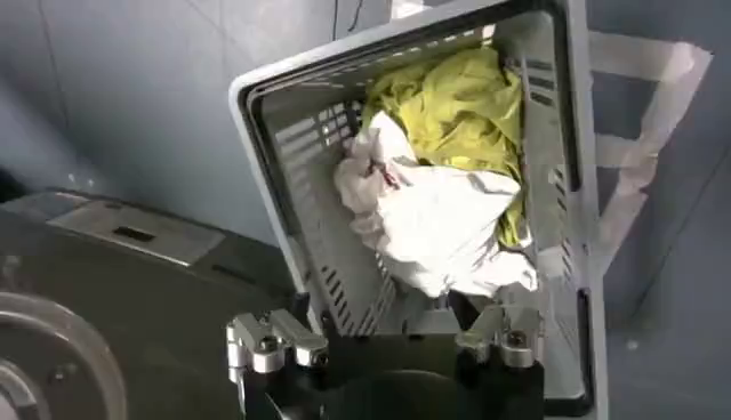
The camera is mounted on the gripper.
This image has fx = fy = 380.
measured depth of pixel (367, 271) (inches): 23.4
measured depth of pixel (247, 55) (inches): 24.6
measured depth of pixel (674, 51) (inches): 17.1
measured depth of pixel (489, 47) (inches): 16.9
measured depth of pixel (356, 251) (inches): 22.6
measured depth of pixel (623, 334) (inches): 23.4
